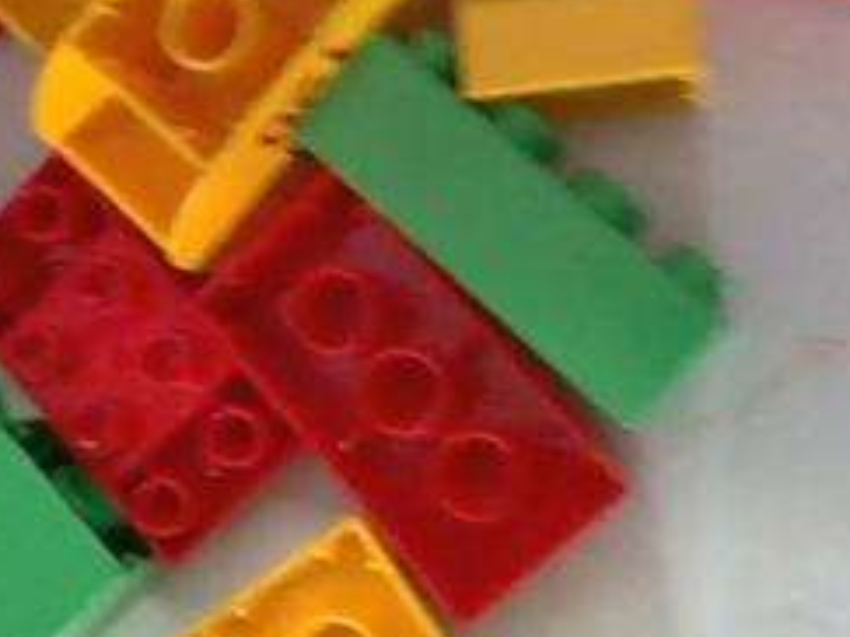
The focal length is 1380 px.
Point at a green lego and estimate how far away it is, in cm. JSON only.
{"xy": [536, 243], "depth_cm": 18.5}
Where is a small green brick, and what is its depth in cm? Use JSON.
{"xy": [15, 558], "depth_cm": 21.1}
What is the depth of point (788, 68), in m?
0.204
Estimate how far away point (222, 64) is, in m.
0.190
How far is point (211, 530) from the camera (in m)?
0.212
